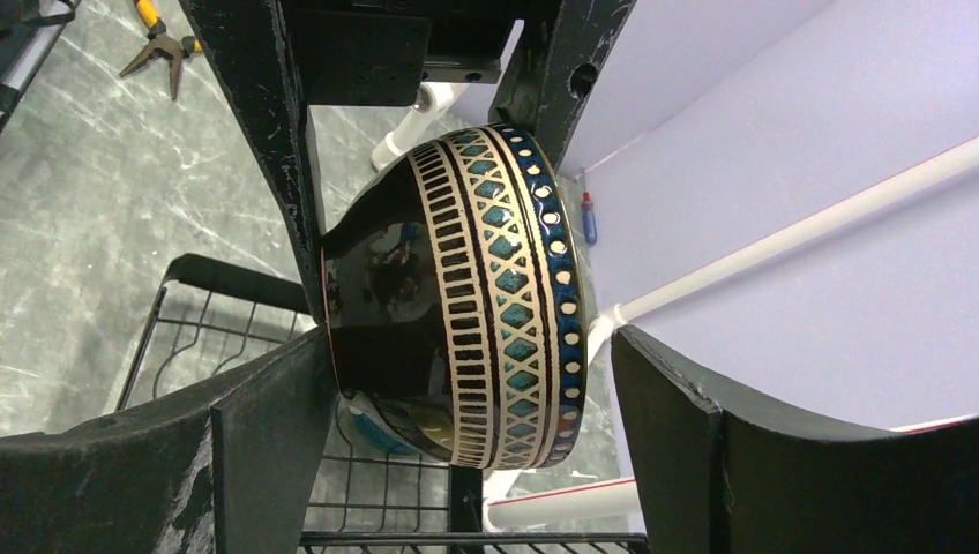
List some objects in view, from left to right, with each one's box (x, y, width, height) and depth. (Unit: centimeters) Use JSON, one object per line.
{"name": "black wire dish rack", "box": [117, 255, 532, 299], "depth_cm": 42.2}
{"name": "white pipe frame", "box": [483, 415, 494, 117], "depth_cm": 36.3}
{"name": "blue screwdriver", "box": [578, 171, 20, 75], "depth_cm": 87.9}
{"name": "white pipe frame", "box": [586, 137, 393, 228], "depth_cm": 53.3}

